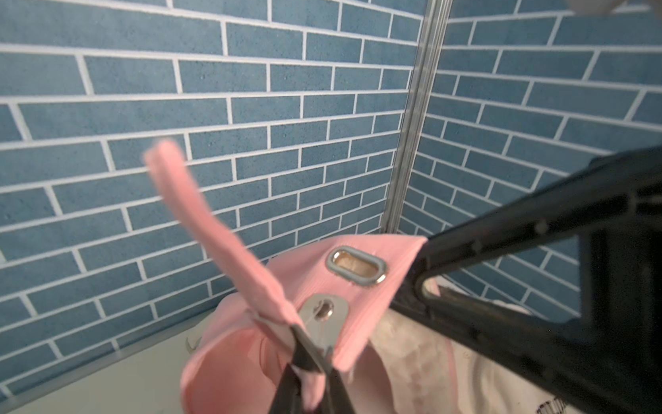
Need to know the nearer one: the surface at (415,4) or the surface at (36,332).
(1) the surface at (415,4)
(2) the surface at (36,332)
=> 2
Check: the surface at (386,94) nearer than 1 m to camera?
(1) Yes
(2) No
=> 1
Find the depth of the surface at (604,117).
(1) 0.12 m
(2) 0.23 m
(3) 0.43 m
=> 3
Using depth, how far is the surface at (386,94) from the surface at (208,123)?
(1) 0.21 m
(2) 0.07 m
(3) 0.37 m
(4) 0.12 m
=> 3
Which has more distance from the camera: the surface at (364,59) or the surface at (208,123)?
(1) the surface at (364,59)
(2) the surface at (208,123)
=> 1
